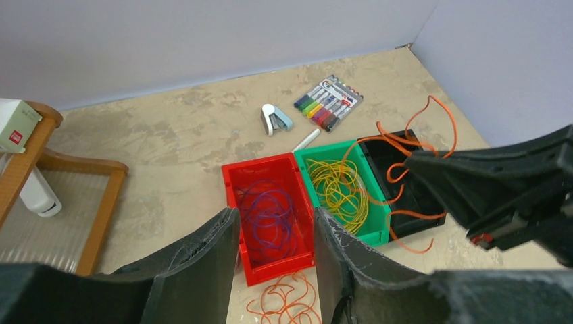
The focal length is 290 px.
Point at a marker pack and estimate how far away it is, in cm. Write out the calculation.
Pixel: (329, 102)
Edge pixels: (314, 87), (345, 117)
Size in the image = √((345 − 314)² + (117 − 87)²) = 43 px
Actual size ≈ 10.1 cm
Distance = focal length × actual size ÷ size in the image = 290 × 10.1 ÷ 43 = 68.1 cm
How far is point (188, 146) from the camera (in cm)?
54.9
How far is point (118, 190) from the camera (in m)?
0.46
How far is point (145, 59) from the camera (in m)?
0.54
